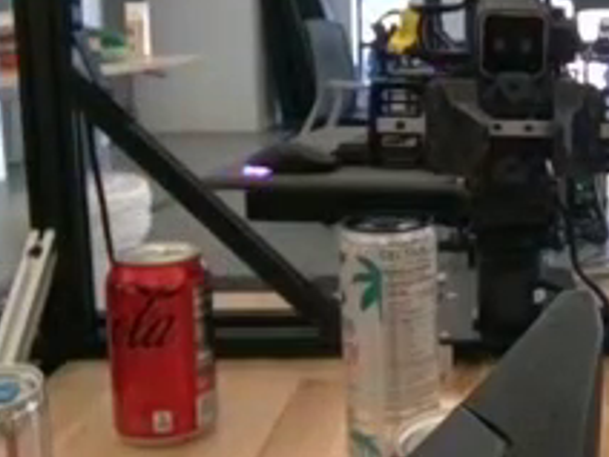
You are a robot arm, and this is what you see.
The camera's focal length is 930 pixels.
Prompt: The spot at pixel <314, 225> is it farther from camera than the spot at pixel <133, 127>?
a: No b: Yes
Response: b

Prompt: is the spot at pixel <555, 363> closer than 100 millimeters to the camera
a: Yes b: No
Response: a

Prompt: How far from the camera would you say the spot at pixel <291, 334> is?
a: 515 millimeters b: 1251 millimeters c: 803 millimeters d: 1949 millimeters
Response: c

